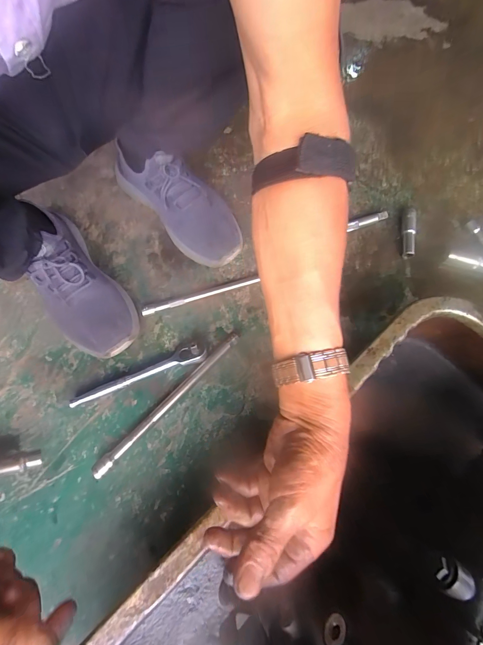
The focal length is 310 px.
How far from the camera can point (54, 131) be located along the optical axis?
344 mm

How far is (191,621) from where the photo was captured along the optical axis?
34.4 centimetres

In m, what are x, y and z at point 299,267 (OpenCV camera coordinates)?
(0.040, -0.038, 0.215)

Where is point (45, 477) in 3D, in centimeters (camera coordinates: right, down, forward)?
(-25.0, 19.7, 39.4)

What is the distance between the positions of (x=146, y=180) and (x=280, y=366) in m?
0.35

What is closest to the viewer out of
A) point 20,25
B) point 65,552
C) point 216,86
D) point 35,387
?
point 20,25

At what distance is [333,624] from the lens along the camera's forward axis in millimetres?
222

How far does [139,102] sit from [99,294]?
23.4cm

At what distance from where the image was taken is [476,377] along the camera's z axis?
39.6 cm

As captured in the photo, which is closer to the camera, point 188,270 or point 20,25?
point 20,25

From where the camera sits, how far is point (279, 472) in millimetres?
205

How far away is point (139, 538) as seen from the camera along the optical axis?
14.69 inches

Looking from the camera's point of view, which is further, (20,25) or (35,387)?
(35,387)

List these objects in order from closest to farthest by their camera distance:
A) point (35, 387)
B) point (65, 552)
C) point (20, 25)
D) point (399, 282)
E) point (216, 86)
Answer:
point (20, 25) < point (216, 86) < point (65, 552) < point (35, 387) < point (399, 282)

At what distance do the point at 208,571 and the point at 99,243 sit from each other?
0.48 m

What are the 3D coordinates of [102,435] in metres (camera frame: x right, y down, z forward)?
(-0.186, 0.151, 0.413)

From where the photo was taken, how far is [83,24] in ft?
0.83

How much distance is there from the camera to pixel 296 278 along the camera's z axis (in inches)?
8.53

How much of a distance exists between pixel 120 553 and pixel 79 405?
0.19m

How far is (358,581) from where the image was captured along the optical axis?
0.801 feet

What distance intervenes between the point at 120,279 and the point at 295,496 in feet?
1.34
